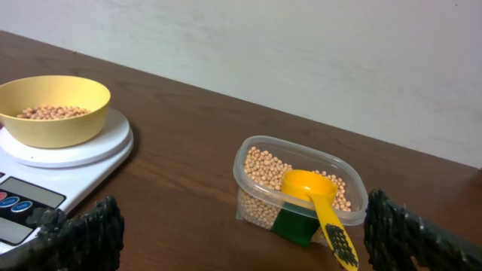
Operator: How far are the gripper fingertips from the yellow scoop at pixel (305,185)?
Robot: 22.4 centimetres
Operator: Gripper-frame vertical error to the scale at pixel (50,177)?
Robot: down 8.5 centimetres
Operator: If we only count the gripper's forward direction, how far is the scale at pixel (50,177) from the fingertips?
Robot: 15.2 centimetres
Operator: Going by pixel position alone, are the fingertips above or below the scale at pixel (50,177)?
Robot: below
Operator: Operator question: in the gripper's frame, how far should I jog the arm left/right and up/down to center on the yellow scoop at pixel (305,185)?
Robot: right 8.1 centimetres; down 11.1 centimetres
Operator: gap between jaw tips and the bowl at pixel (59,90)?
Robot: 35.8 centimetres
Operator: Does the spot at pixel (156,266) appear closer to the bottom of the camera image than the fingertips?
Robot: yes
